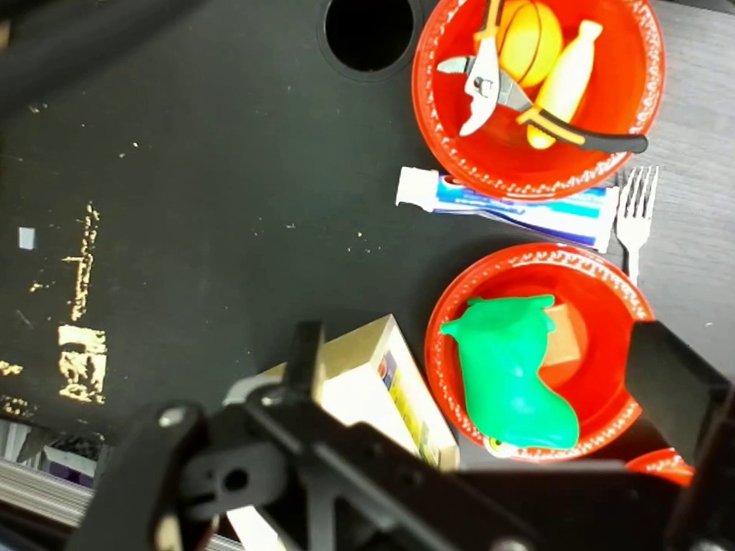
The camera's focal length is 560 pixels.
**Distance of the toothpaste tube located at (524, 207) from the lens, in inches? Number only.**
17.1

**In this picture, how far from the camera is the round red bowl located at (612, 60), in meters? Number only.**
0.411

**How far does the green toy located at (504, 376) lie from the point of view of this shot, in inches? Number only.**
14.9

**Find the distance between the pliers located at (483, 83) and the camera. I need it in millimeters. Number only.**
400

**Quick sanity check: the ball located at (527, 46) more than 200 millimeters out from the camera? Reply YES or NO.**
YES

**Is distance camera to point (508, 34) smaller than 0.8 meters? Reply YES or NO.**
YES

